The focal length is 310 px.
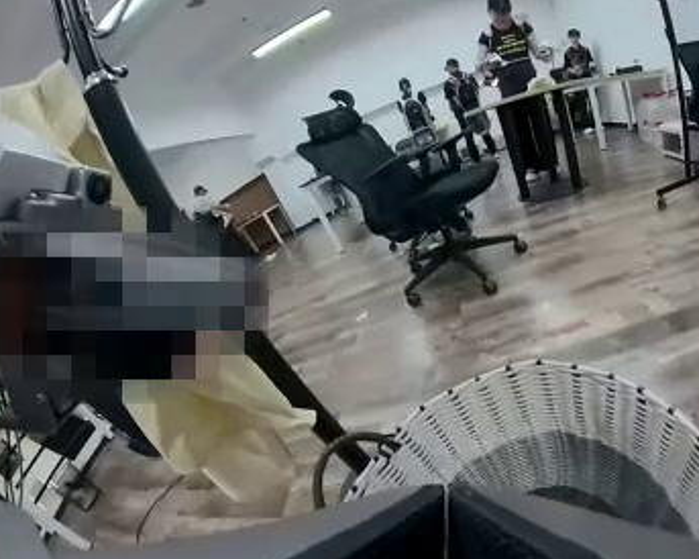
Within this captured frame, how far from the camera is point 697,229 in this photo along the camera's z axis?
0.814 metres

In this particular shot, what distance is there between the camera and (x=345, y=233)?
406.2 centimetres

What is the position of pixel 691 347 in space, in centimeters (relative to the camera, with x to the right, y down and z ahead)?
(87.1, 14.2, 47.1)

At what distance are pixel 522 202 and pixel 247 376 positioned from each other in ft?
7.429

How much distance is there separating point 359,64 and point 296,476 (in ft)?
19.534

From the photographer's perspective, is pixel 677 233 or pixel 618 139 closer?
pixel 677 233

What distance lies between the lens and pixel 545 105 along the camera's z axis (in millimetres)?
2121

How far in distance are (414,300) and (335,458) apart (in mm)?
817

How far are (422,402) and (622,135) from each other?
427.8cm

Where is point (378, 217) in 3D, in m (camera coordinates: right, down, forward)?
(0.127, -0.294, 1.482)

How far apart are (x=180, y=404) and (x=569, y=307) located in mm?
1099

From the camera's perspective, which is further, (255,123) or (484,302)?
(255,123)

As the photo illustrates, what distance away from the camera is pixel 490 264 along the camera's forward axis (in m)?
1.459

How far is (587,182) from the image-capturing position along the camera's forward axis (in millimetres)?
1864

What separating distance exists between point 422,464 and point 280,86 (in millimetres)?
6308

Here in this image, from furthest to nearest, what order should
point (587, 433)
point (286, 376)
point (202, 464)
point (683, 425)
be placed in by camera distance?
1. point (286, 376)
2. point (202, 464)
3. point (587, 433)
4. point (683, 425)

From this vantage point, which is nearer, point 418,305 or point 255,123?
point 418,305

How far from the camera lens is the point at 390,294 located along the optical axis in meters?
1.743

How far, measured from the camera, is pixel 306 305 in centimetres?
232.7

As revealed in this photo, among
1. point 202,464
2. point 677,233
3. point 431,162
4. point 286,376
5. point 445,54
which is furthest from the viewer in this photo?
point 445,54

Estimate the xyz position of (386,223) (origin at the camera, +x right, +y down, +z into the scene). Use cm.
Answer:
(16.3, -26.2, 145.7)

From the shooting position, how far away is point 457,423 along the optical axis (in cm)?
35.3

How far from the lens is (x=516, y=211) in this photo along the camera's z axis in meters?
1.954
